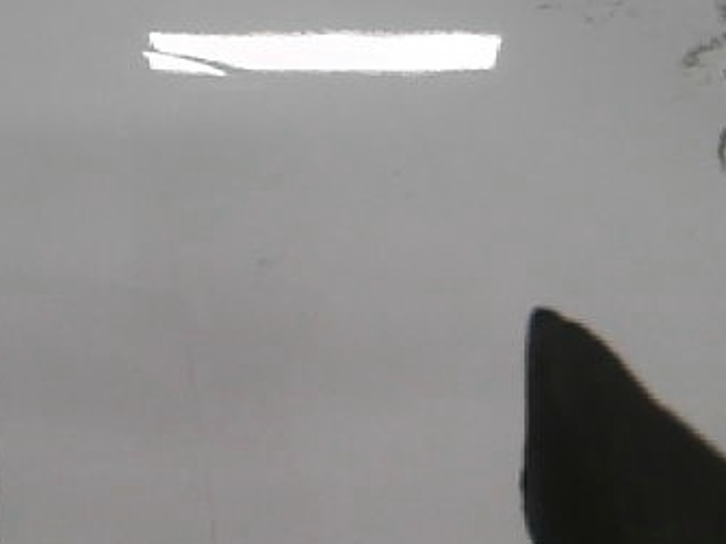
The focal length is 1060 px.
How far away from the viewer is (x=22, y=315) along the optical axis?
36.3 centimetres

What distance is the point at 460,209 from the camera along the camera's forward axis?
1.221ft

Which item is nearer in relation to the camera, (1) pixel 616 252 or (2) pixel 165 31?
(2) pixel 165 31

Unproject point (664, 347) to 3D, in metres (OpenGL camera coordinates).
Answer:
(0.102, -0.025, -0.386)

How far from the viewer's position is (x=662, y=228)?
380 millimetres

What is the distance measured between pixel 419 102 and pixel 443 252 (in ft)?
0.17

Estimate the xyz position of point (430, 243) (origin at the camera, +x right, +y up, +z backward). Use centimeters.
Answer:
(2.3, 1.0, -37.3)

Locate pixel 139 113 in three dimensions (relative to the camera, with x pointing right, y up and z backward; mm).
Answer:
(-76, 54, -358)

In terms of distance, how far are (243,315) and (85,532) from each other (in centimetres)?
9.3

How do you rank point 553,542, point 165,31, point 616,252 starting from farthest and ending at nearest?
point 616,252 > point 165,31 > point 553,542

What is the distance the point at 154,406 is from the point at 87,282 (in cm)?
4.9

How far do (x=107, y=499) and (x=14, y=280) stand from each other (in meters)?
0.08

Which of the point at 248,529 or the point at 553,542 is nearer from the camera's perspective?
the point at 553,542

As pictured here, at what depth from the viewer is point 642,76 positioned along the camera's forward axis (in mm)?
373

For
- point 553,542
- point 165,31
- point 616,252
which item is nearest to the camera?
point 553,542

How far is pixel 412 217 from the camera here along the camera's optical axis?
0.37 meters

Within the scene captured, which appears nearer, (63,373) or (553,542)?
(553,542)

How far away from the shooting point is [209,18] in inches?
14.02

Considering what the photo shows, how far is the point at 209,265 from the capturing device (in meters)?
0.37

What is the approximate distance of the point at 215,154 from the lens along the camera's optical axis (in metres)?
0.36

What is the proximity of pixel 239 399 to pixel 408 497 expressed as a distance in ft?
0.22

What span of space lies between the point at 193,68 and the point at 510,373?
0.496 ft

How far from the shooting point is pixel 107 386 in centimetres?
36.9
